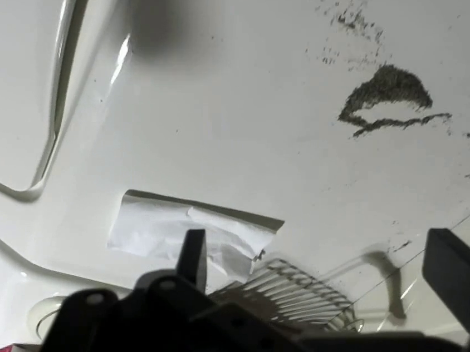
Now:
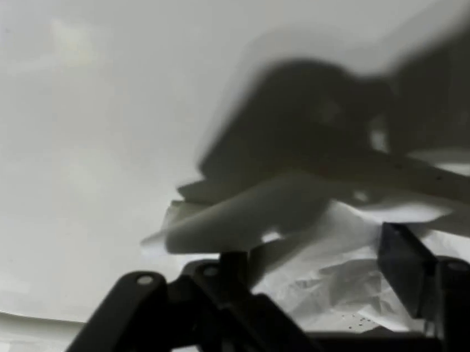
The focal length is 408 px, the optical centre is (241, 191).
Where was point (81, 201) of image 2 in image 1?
[99, 213]
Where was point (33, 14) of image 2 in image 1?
[107, 161]
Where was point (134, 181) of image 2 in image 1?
[121, 207]
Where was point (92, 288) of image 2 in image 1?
[87, 255]
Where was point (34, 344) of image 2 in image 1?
[44, 288]
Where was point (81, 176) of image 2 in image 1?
[103, 204]
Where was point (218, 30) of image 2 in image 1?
[155, 169]
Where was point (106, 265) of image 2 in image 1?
[98, 242]
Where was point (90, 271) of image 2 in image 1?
[90, 245]
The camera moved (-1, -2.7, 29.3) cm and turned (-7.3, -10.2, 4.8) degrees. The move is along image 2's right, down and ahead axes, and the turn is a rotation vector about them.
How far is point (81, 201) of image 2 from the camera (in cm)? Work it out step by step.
In image 1: (99, 213)
Lens distortion: small
Corrected for the turn = (99, 213) rotated by (7.3, 10.2, -4.8) degrees = (177, 169)
Shift in x = 177 - 81 = 96 px
Pixels from centre = 177 - 241 = -64 px
Depth = (focal length * move right - pixels from centre * move ahead) / shift = (408 * (-1) - (-64) * 29.3) / 96 = (-408 - (-1875.2)) / 96 = 1467.2 / 96 = 15.3 cm
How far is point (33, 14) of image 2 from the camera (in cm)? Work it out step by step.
In image 1: (107, 161)
Lens distortion: small
Corrected for the turn = (107, 161) rotated by (7.3, 10.2, -4.8) degrees = (178, 118)
Shift in x = 178 - 33 = 145 px
Pixels from centre = 178 - 241 = -63 px
Depth = (focal length * move right - pixels from centre * move ahead) / shift = (408 * (-1) - (-63) * 29.3) / 145 = (-408 - (-1845.9)) / 145 = 1437.9 / 145 = 9.9 cm
